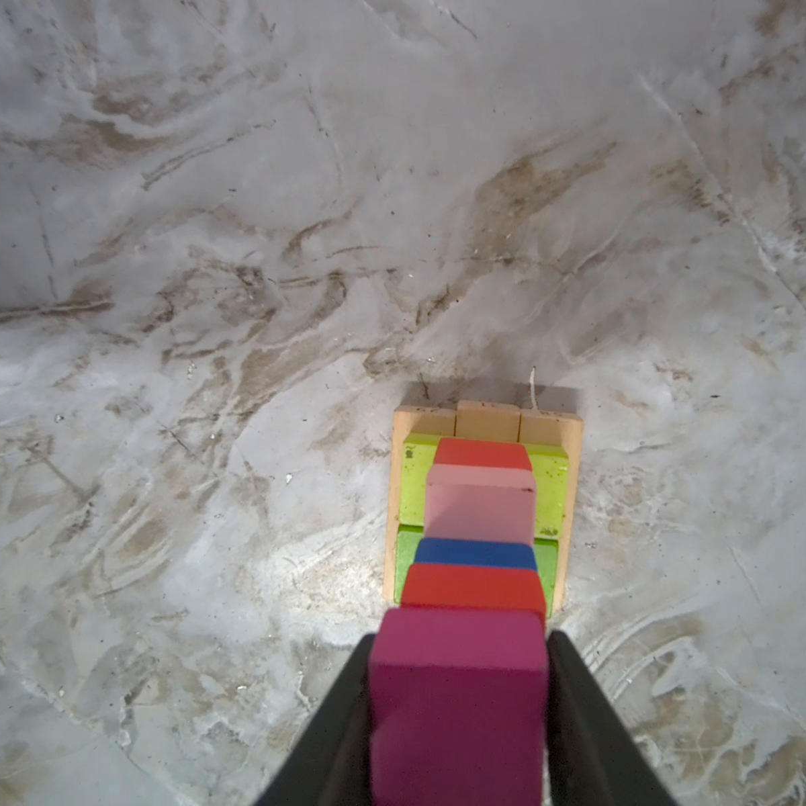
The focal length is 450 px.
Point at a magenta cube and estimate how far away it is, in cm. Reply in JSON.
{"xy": [458, 697], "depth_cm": 7.6}
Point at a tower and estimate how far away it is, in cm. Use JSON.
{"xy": [479, 510], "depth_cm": 11.7}
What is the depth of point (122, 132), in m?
0.180
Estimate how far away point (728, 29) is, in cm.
16.6
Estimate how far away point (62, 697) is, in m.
0.218
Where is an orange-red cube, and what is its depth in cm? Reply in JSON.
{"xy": [471, 586], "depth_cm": 9.8}
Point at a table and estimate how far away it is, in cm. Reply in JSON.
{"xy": [109, 349], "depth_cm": 19.3}
